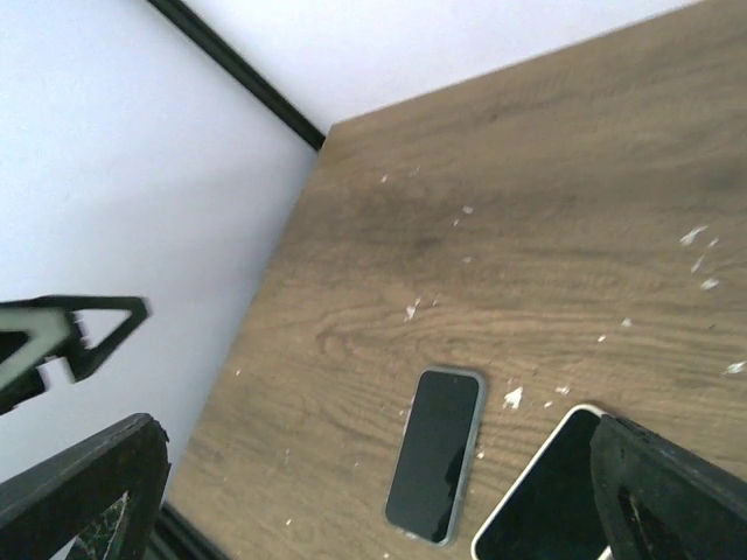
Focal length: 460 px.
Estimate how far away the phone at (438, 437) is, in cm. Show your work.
Physical size ≈ 15.1 cm
Opposite edges: (415, 537), (455, 370)
Apparent size = √((455 - 415)² + (537 - 370)²) = 172 px
Depth = focal length × physical size / apparent size = 460 × 15.1 / 172 = 40.4 cm
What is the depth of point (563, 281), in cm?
42.1
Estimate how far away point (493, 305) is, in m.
0.460
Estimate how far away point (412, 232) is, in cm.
58.9
